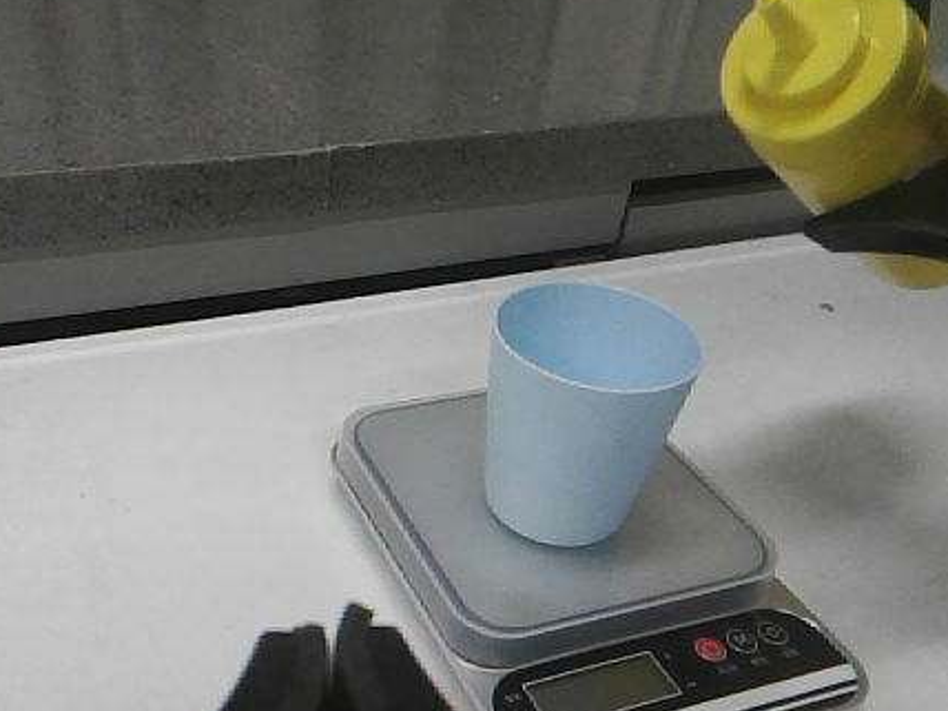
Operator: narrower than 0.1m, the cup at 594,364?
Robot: Yep
